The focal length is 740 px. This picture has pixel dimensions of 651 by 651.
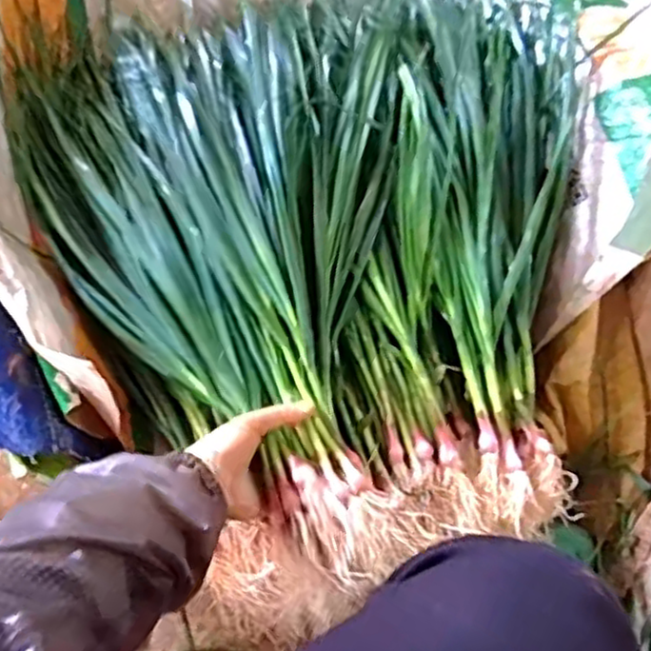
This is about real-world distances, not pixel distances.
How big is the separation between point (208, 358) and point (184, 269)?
0.288 ft

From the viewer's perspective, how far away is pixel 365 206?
0.694 m

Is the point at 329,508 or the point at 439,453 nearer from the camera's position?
the point at 329,508

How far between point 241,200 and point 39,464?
0.291 m

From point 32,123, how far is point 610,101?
0.580 metres

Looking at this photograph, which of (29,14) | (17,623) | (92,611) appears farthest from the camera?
(29,14)

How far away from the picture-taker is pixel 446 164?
2.320 feet

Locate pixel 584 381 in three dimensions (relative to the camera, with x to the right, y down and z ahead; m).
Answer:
(0.247, 0.054, 0.698)

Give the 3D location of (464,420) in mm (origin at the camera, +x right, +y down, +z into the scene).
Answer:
(127, 87, 663)

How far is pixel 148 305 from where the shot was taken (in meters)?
0.670

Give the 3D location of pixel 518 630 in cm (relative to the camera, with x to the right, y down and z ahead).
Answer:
(7.2, 11.5, 26.5)

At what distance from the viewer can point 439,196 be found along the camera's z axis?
69.9cm

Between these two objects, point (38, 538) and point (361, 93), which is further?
point (361, 93)

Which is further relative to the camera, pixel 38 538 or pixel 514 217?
pixel 514 217

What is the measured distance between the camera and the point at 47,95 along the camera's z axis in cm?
80.0

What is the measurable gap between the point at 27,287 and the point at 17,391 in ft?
0.294

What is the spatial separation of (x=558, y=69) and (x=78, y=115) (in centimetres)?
49.8

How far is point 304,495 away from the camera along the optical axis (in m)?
0.574

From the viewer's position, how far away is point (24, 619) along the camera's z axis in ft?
1.077

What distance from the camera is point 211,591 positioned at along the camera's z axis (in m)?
0.681

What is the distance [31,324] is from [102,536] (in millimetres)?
232

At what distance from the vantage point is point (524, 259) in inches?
26.78

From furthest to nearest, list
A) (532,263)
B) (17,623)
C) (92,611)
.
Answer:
(532,263), (92,611), (17,623)
